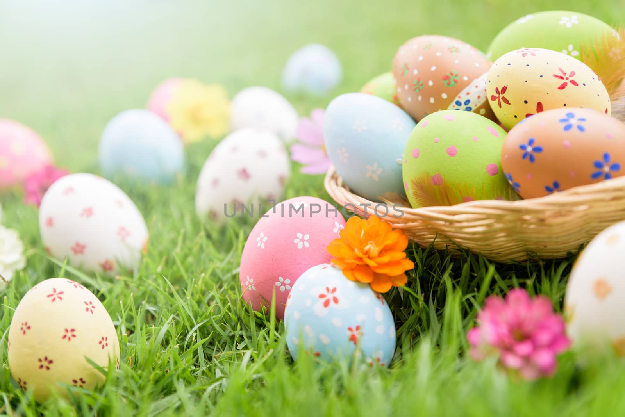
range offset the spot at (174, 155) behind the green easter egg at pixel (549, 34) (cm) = 15.7
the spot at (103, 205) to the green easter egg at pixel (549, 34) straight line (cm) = 23.4
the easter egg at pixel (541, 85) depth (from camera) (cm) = 29.2
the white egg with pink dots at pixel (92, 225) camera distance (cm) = 35.6
